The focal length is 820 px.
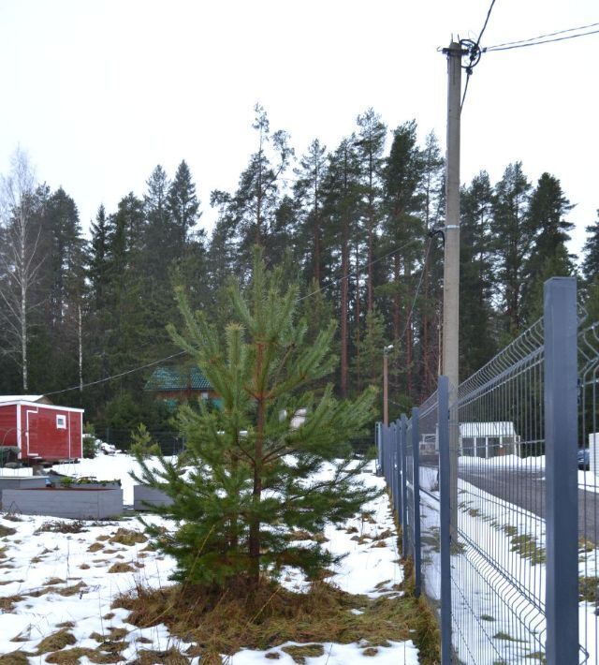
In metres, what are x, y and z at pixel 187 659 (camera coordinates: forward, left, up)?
(5.09, 0.69, -2.02)

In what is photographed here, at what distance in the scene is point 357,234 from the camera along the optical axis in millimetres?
43031

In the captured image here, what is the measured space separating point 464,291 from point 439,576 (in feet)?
132

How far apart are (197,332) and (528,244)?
4054 centimetres

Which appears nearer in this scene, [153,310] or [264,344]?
[264,344]

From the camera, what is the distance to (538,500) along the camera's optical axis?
217 cm

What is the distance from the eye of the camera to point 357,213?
43.1 metres

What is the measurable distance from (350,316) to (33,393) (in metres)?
17.8

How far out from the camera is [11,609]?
647cm

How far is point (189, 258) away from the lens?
42844mm

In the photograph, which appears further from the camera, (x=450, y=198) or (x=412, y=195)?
(x=412, y=195)

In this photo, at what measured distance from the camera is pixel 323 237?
43.2m

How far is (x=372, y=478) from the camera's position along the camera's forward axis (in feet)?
79.0

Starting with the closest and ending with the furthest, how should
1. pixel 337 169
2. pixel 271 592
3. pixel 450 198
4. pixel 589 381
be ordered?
1. pixel 589 381
2. pixel 271 592
3. pixel 450 198
4. pixel 337 169

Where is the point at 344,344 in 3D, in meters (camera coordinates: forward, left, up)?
(41.56, -2.29, -0.59)

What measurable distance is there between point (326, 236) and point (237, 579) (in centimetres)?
3708

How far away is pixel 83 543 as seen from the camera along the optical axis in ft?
34.1

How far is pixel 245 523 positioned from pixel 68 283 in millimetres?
43110

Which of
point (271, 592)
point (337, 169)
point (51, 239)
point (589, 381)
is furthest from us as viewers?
point (51, 239)

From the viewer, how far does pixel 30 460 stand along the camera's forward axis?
3002cm

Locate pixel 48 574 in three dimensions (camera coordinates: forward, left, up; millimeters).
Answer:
(8156, 2489, -2397)

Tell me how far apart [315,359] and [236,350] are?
0.86 m

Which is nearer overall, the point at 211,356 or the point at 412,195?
the point at 211,356
